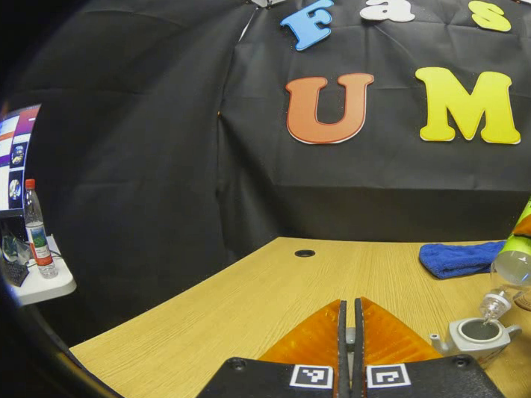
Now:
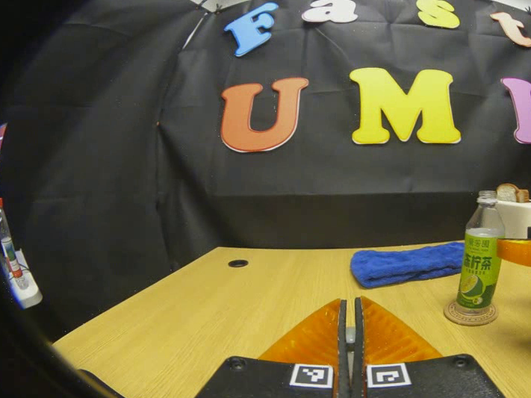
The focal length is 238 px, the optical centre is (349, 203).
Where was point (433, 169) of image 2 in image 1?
[496, 168]
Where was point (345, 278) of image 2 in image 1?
[416, 270]
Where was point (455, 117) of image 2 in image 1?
[515, 119]
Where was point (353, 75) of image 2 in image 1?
[418, 73]
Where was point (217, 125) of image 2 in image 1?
[282, 116]
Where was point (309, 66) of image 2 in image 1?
[373, 62]
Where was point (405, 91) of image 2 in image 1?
[469, 91]
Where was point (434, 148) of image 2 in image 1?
[496, 147]
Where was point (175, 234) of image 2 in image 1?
[235, 223]
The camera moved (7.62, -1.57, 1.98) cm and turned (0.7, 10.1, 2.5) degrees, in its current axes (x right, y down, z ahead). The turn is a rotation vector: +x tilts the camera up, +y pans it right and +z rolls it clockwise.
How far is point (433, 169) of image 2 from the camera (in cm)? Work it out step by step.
Same point in image 1: (496, 168)
Lens distortion: too large to triangulate
Estimated depth ≈ 67.4 cm
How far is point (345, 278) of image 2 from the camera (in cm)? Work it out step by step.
Same point in image 1: (416, 270)
Lens distortion: too large to triangulate
Estimated depth ≈ 48.3 cm
